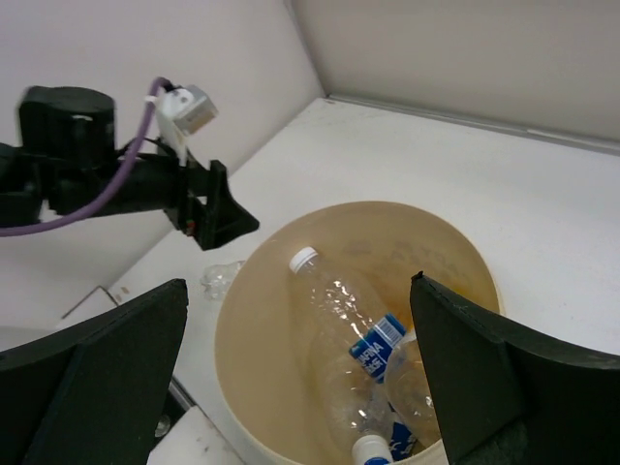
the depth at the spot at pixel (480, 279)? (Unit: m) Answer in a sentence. The spot at pixel (480, 279) appears at a camera distance of 0.311m.
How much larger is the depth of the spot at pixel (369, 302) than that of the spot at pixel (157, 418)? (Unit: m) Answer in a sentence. Taking the spot at pixel (157, 418) as the reference, the spot at pixel (369, 302) is farther away by 0.253m.
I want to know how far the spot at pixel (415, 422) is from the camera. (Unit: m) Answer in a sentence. The estimated depth of the spot at pixel (415, 422) from the camera is 0.318m.
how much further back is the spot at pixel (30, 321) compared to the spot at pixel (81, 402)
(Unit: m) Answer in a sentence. The spot at pixel (30, 321) sits deeper in the scene than the spot at pixel (81, 402), by 0.656m.
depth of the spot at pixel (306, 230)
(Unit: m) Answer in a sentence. The depth of the spot at pixel (306, 230) is 0.393m.
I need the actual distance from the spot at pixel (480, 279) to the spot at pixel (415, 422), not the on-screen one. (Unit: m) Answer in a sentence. The spot at pixel (415, 422) lies at a distance from the spot at pixel (480, 279) of about 0.131m.
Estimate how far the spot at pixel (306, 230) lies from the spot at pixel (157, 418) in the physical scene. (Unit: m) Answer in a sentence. The spot at pixel (306, 230) lies at a distance from the spot at pixel (157, 418) of about 0.284m.
